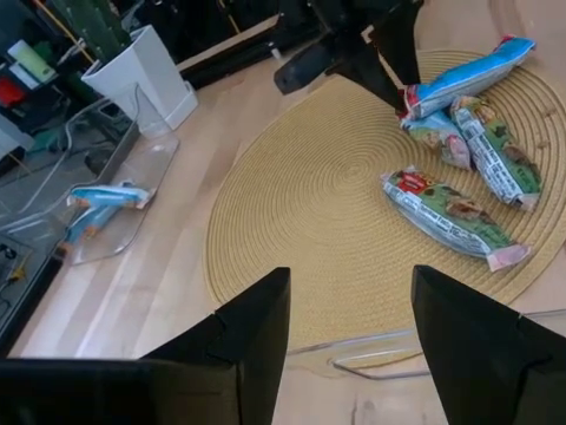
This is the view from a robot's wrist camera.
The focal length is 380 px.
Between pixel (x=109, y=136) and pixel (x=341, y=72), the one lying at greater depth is pixel (x=109, y=136).
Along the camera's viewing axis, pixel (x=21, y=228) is 53.4 cm out.
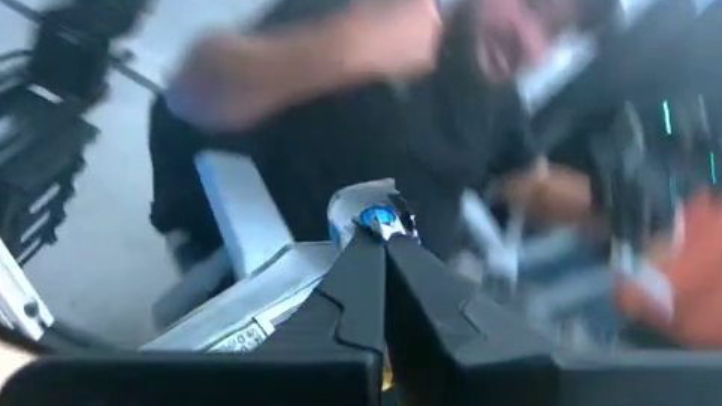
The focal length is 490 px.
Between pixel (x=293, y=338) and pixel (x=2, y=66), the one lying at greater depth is pixel (x=2, y=66).
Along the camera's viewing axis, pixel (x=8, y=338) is 30.6 cm out.
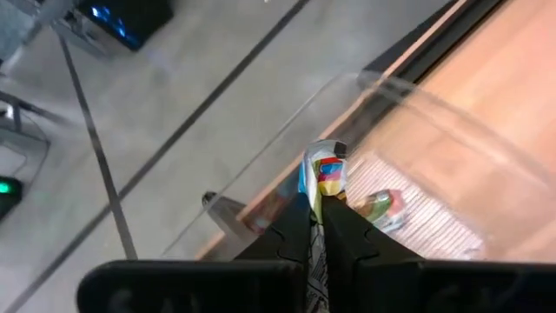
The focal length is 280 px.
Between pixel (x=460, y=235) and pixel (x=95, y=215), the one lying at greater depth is pixel (x=95, y=215).
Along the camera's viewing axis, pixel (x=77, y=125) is 230.5 cm out.
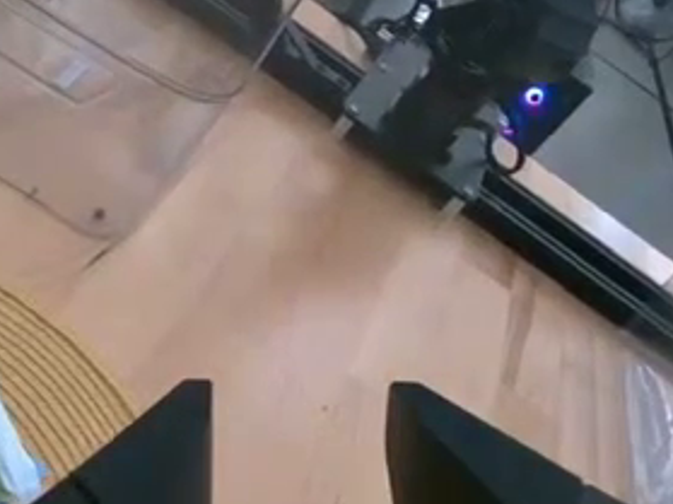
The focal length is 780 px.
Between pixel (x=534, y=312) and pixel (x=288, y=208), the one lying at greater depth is pixel (x=534, y=312).
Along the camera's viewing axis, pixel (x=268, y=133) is 57.1 cm out.
